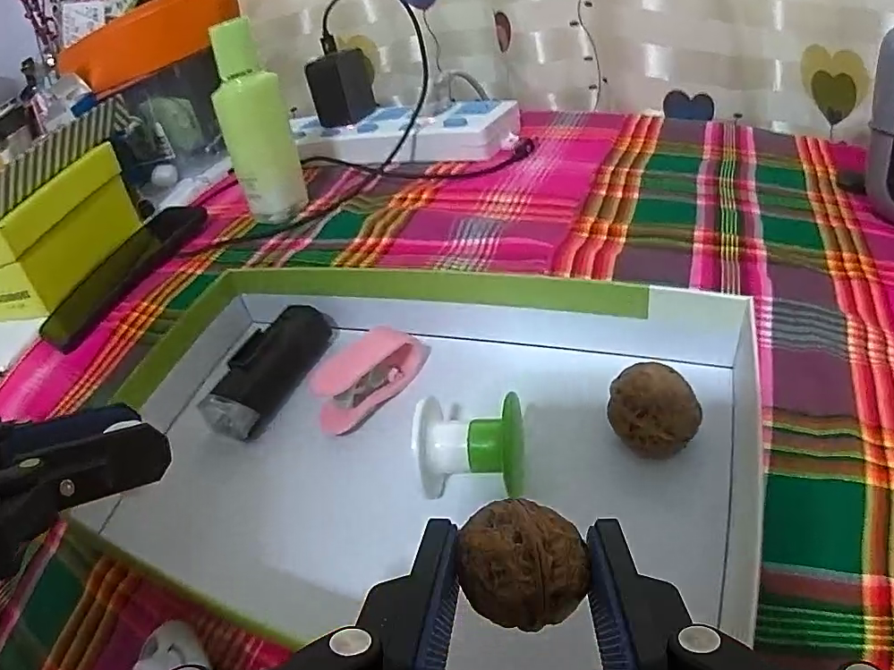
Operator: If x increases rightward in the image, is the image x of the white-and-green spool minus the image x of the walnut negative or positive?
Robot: negative
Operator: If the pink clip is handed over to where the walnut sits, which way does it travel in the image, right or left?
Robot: right
